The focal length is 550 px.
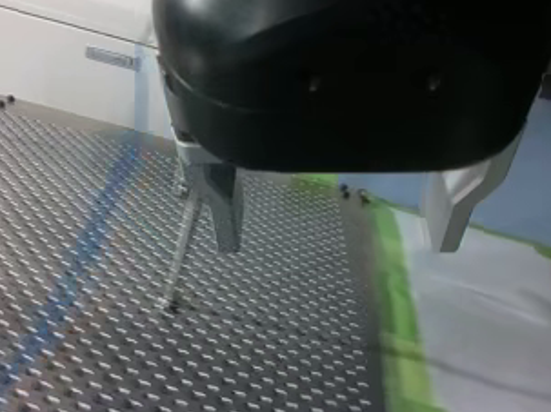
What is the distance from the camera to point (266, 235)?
64.2cm

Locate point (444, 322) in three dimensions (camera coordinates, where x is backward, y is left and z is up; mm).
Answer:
(-583, -181, -124)

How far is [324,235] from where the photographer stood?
2.242 ft

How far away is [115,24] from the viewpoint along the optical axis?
1.238 metres

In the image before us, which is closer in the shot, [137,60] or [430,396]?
[430,396]

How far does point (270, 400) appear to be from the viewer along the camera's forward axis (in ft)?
1.341

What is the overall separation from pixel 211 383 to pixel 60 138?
455 mm

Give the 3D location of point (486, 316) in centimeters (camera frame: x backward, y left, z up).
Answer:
(-62.8, -24.3, -12.8)

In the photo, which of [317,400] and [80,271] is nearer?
[317,400]

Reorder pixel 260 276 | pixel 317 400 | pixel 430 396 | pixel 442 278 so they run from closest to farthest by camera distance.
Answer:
pixel 317 400 < pixel 430 396 < pixel 260 276 < pixel 442 278

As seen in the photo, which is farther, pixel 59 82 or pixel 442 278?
pixel 59 82

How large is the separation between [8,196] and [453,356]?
470 millimetres

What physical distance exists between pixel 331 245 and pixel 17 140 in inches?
16.00

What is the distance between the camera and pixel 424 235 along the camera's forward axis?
0.769m

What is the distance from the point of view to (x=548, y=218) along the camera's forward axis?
95.7 cm

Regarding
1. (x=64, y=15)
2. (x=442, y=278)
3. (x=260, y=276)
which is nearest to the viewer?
(x=260, y=276)

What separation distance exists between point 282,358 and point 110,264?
182 mm

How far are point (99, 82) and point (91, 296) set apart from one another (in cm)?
90.4

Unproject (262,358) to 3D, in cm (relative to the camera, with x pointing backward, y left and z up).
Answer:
(-44.7, 1.0, -12.4)

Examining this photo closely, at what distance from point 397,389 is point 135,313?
0.227 m

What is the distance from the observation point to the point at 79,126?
0.787 meters

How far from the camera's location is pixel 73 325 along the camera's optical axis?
425mm

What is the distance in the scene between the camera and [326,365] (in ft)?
1.512
